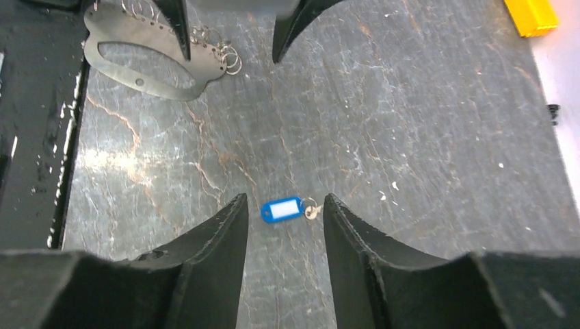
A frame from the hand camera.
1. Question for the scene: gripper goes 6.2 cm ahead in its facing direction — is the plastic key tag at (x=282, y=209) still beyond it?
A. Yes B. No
A
